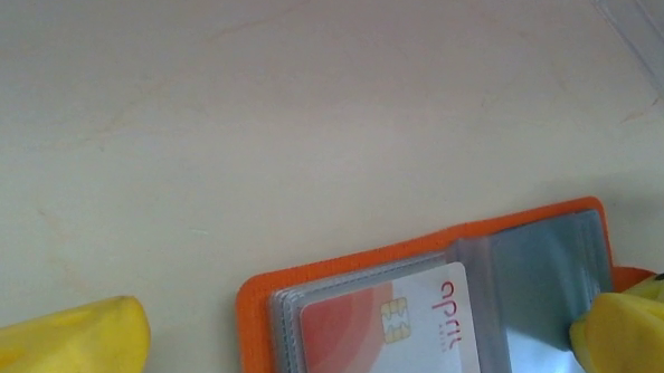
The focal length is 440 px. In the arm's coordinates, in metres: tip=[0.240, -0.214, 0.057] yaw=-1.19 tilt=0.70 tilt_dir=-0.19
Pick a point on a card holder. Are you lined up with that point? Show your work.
Card holder: at (255, 317)
Where the gripper would land if lowered straight down: (323, 295)
Offset right in the picture ≈ -0.017 m
Offset up in the picture ≈ -0.006 m
Picture right, in the arm's axes = (cos(yaw), sin(yaw)) = (cos(-1.19), sin(-1.19)) = (0.372, -0.928)
Picture up, in the arm's axes = (-sin(yaw), cos(yaw)) = (0.928, 0.372)
Move = offset right × picture right + offset up × picture up = -0.017 × (0.372, -0.928) + (-0.006) × (0.928, 0.372) = (-0.012, 0.014) m
Target = tip + move = (0.240, -0.214) + (-0.012, 0.014) = (0.228, -0.200) m
Length of the move = √((-0.012)² + 0.014²) = 0.018 m
Lined up (within 0.02 m)? 0.018 < 0.02, so yes
